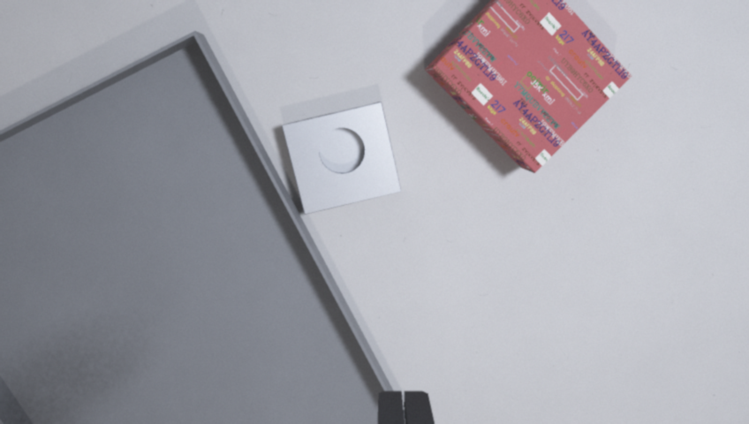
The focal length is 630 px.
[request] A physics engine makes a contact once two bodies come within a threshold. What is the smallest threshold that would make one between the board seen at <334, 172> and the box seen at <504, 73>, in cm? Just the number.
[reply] 3.4
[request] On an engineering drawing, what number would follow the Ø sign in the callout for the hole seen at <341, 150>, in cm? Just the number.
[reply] 2.8
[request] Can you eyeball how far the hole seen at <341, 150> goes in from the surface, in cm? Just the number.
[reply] 0.7
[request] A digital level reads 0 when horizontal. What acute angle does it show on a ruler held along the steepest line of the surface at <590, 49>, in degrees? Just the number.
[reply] 0
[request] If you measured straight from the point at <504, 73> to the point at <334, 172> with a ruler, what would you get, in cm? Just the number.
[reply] 11.7
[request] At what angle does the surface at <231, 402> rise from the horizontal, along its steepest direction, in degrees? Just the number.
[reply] 0
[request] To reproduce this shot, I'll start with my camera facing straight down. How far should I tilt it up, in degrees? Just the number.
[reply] 11
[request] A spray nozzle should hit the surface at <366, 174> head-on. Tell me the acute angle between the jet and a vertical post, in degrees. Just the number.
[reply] 0
